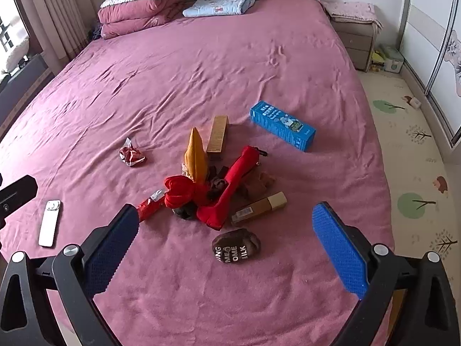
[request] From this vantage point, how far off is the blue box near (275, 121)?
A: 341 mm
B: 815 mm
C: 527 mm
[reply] C: 527 mm
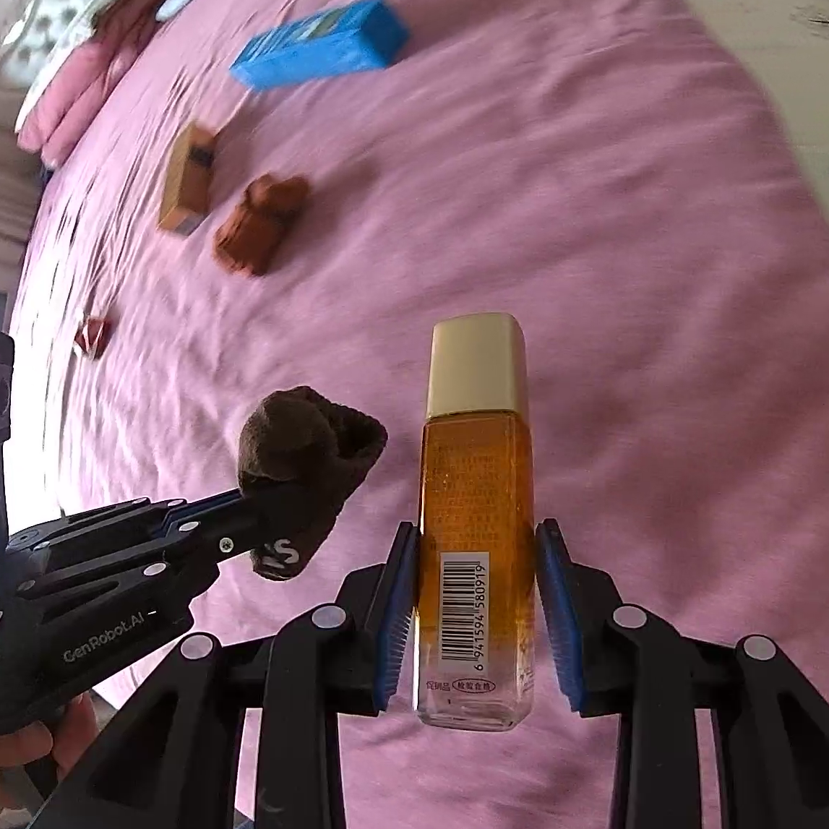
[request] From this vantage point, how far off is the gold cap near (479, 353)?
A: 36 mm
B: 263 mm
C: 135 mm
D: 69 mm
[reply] C: 135 mm
